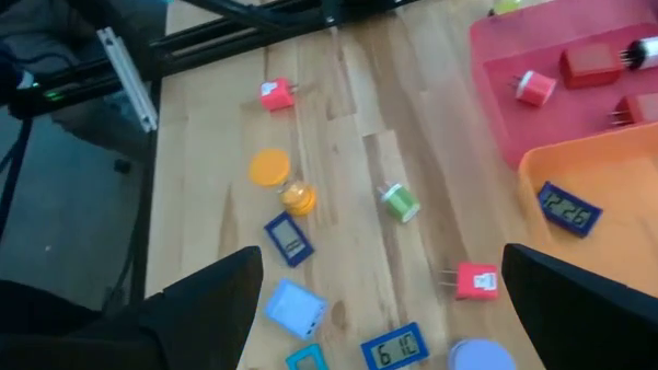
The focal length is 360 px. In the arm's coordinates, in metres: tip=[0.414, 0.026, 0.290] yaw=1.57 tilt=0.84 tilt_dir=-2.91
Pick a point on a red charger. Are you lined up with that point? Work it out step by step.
Red charger: pixel (476, 275)
Going straight down, the gripper lands at: (438, 334)
Error right in the image ≈ 0.044 m
Error up in the image ≈ 0.052 m
Image right, in the arm's axes = (cos(yaw), sin(yaw)) = (cos(1.57), sin(1.57)) = (0.001, 1.000)
Image up, in the arm's axes = (-sin(yaw), cos(yaw)) = (-1.000, 0.001)
Move = error right · image right + error up · image up = 0.044 · (0.001, 1.000) + 0.052 · (-1.000, 0.001) = (-0.052, 0.044) m
Target = tip + move = (0.414, 0.026) + (-0.052, 0.044) = (0.362, 0.070) m
Length of the move = √((-0.052)² + 0.044²) = 0.068 m
Lined up (within 0.02 m)? 0.068 ≥ 0.02, so no
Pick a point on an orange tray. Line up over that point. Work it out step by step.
Orange tray: pixel (627, 169)
Going straight down, the gripper lands at: (438, 334)
Error right in the image ≈ 0.224 m
Error up in the image ≈ 0.166 m
Image right, in the arm's axes = (cos(yaw), sin(yaw)) = (cos(1.57), sin(1.57)) = (0.001, 1.000)
Image up, in the arm's axes = (-sin(yaw), cos(yaw)) = (-1.000, 0.001)
Move = error right · image right + error up · image up = 0.224 · (0.001, 1.000) + 0.166 · (-1.000, 0.001) = (-0.166, 0.224) m
Target = tip + move = (0.414, 0.026) + (-0.166, 0.224) = (0.248, 0.250) m
Length of the move = √((-0.166)² + 0.224²) = 0.279 m
Lined up before moving (within 0.02 m)? 0.279 ≥ 0.02, so no
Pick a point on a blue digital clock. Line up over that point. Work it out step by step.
Blue digital clock: pixel (396, 349)
Going straight down, the gripper lands at: (438, 334)
Error right in the image ≈ -0.042 m
Error up in the image ≈ -0.014 m
Image right, in the arm's axes = (cos(yaw), sin(yaw)) = (cos(1.57), sin(1.57)) = (0.001, 1.000)
Image up, in the arm's axes = (-sin(yaw), cos(yaw)) = (-1.000, 0.001)
Move = error right · image right + error up · image up = -0.042 · (0.001, 1.000) + (-0.014) · (-1.000, 0.001) = (0.014, -0.042) m
Target = tip + move = (0.414, 0.026) + (0.014, -0.042) = (0.428, -0.016) m
Length of the move = √(0.014² + (-0.042)²) = 0.044 m
Lined up before moving (within 0.02 m)? 0.044 ≥ 0.02, so no
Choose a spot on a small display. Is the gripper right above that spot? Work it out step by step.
Small display: pixel (285, 231)
Going straight down, the gripper lands at: (438, 334)
Error right in the image ≈ -0.170 m
Error up in the image ≈ 0.121 m
Image right, in the arm's axes = (cos(yaw), sin(yaw)) = (cos(1.57), sin(1.57)) = (0.001, 1.000)
Image up, in the arm's axes = (-sin(yaw), cos(yaw)) = (-1.000, 0.001)
Move = error right · image right + error up · image up = -0.170 · (0.001, 1.000) + 0.121 · (-1.000, 0.001) = (-0.121, -0.170) m
Target = tip + move = (0.414, 0.026) + (-0.121, -0.170) = (0.293, -0.144) m
Length of the move = √((-0.121)² + (-0.170)²) = 0.209 m
Lined up (within 0.02 m)? 0.209 ≥ 0.02, so no
